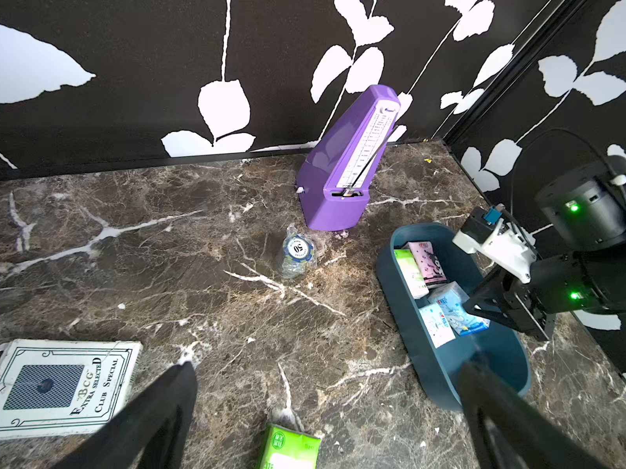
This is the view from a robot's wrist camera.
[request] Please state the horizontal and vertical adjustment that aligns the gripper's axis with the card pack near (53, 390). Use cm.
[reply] 22.5 centimetres left, 11.8 centimetres down.
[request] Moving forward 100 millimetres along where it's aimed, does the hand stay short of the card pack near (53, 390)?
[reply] Nope.
